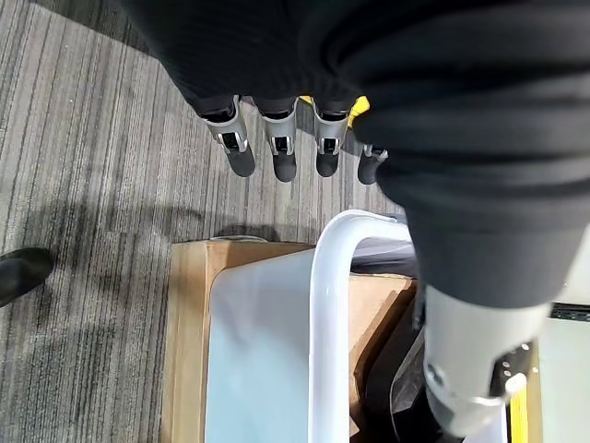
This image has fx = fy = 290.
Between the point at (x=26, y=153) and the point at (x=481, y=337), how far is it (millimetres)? 615 mm
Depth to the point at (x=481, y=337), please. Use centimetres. 6.4 cm
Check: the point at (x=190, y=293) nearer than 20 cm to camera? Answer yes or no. no
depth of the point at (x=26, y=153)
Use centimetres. 43.8 cm
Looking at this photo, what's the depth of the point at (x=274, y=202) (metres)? 0.712 m
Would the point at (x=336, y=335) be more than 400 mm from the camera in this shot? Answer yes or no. no
